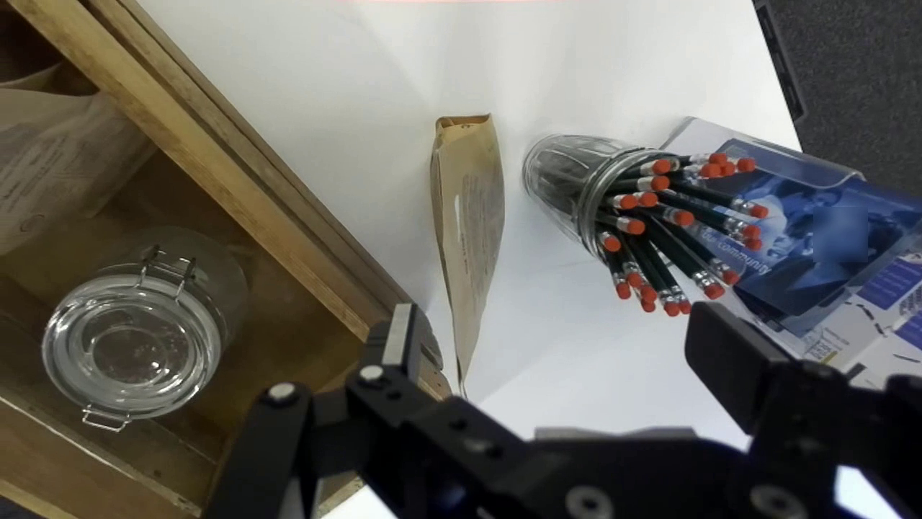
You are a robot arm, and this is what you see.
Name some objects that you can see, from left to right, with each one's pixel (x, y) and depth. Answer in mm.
1. brown paper bag: [65, 148], 254 mm
2. glass jar: [141, 336], 300 mm
3. wooden drawer: [141, 193], 366 mm
4. brown paper bag: [467, 177], 270 mm
5. glass jar: [570, 176], 327 mm
6. pencil: [609, 242], 258 mm
7. pencil: [613, 260], 286 mm
8. pencil: [625, 224], 251 mm
9. pencil: [626, 201], 250 mm
10. pencil: [645, 199], 245 mm
11. pencil: [646, 184], 250 mm
12. pencil: [668, 244], 310 mm
13. pencil: [679, 217], 245 mm
14. pencil: [692, 173], 254 mm
15. pencil: [717, 267], 285 mm
16. pencil: [726, 224], 278 mm
17. pencil: [740, 205], 274 mm

